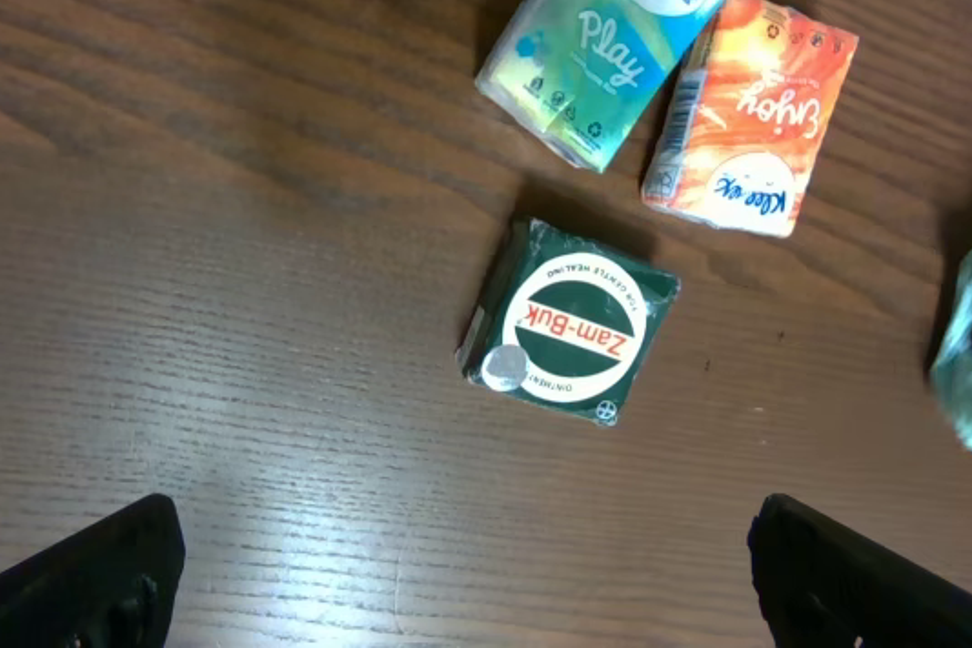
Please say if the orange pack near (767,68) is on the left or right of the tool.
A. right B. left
A

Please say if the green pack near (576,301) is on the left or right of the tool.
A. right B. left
A

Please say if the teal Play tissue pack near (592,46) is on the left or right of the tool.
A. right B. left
A

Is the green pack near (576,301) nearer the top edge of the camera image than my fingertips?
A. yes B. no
A

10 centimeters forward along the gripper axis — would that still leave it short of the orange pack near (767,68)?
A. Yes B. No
A

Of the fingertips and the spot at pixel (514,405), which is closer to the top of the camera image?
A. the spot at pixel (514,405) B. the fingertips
A

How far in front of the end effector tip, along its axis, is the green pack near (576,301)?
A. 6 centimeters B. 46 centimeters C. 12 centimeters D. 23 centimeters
C

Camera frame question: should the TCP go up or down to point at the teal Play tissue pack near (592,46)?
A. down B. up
B

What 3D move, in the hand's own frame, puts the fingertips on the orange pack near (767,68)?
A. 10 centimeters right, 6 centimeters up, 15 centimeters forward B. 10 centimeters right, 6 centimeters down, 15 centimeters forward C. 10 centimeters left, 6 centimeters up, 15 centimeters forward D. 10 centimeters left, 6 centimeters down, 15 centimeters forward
A

